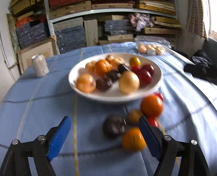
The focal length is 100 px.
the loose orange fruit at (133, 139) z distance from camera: 12 centimeters
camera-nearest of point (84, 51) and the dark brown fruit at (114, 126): the dark brown fruit at (114, 126)
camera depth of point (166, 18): 106 centimeters
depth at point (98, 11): 99 centimeters
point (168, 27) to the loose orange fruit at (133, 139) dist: 163 centimeters
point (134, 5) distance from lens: 102 centimeters
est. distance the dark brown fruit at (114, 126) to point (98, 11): 132 centimeters
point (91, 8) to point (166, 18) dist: 106 centimeters
